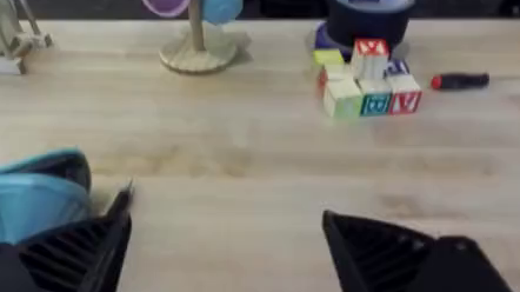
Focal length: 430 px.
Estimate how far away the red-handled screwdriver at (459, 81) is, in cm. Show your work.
Actual span ~ 6.3 cm
Edge pixels: (431, 81), (488, 81)
Span in the image = 488 - 431 = 57 px
Depth = focal length * actual span / span in the image = 430 * 6.3 / 57 = 47.5 cm
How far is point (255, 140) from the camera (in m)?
0.437
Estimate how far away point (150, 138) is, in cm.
44.4
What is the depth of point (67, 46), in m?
0.581
